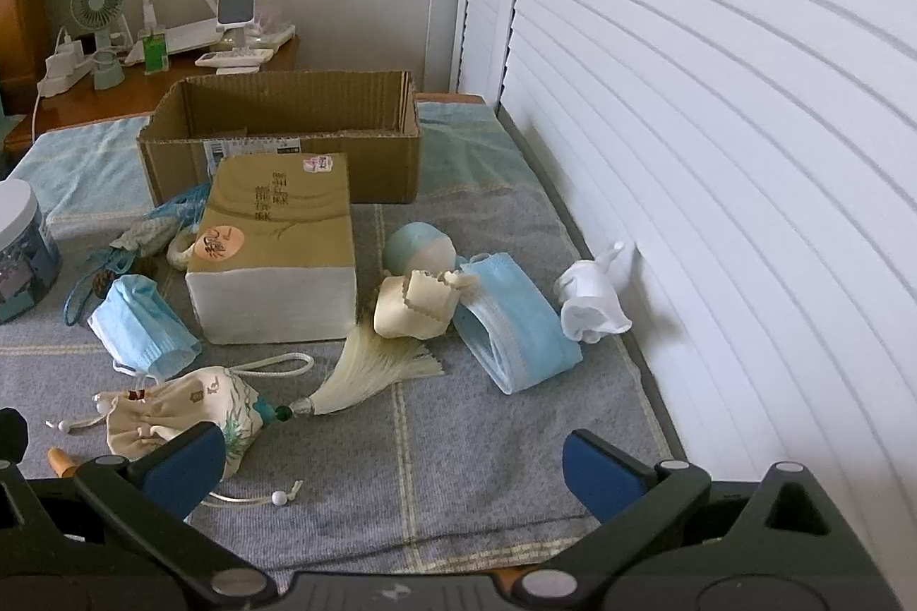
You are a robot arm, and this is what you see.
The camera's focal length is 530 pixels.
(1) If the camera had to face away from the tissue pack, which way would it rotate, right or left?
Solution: right
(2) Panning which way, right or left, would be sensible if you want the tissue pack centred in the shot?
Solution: left
